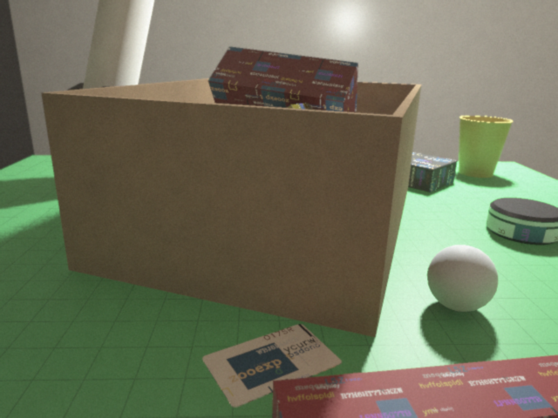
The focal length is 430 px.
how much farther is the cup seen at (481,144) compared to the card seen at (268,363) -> 0.473 m
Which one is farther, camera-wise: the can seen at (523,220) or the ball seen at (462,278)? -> The can
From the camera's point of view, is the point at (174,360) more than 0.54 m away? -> No
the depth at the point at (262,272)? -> 0.352 m
